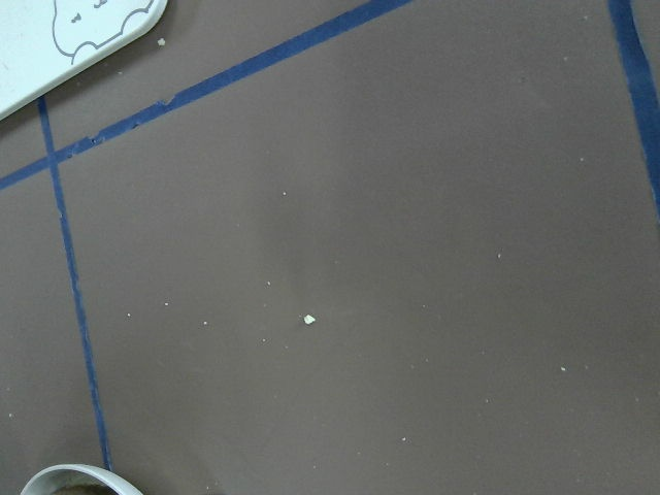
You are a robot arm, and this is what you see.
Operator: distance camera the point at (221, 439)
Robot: Approx. 12.8 inches.
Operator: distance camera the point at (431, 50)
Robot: Approx. 9.8 inches.
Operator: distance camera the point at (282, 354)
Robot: Approx. 11.8 inches.
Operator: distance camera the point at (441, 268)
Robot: Approx. 9.9 inches.
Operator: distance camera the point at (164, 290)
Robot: Approx. 13.4 inches.
